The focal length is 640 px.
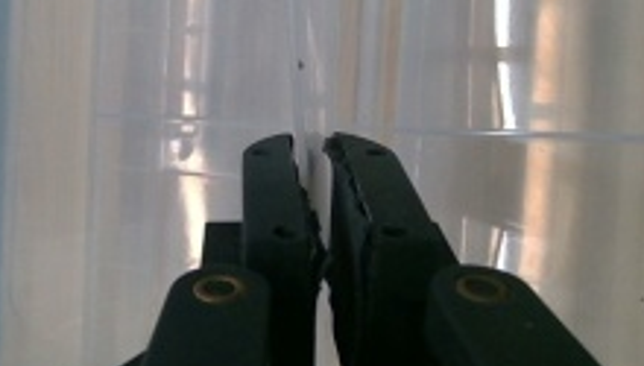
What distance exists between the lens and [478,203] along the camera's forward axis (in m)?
0.279

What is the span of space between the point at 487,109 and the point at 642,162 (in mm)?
60

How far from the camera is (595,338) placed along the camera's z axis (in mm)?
264

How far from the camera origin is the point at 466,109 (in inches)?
10.95

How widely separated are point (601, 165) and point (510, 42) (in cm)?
6.0

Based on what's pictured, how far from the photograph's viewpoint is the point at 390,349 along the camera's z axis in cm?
8.5

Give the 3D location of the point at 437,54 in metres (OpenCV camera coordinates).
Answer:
(0.049, -0.056, 0.281)

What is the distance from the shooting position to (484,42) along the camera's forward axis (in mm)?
273

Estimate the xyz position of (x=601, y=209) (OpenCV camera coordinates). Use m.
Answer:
(0.107, 0.010, 0.260)

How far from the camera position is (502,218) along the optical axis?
0.903 feet

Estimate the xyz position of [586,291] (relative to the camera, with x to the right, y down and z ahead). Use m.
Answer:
(0.103, 0.042, 0.264)

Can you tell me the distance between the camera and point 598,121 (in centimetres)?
25.8

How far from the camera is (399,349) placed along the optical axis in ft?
0.279

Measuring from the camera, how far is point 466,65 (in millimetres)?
277
